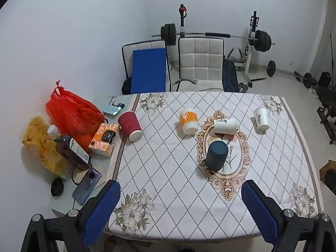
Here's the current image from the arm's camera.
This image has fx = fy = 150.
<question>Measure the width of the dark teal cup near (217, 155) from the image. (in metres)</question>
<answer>0.067 metres.</answer>
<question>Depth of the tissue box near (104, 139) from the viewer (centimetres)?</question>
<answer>57.9 centimetres.</answer>
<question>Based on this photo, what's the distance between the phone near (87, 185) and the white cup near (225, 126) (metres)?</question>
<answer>0.599 metres.</answer>
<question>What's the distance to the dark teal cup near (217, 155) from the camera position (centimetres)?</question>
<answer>46.0 centimetres.</answer>
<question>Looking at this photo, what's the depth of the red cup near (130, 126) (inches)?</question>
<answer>23.4 inches.</answer>
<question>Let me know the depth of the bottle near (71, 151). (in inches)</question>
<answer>17.8 inches.</answer>
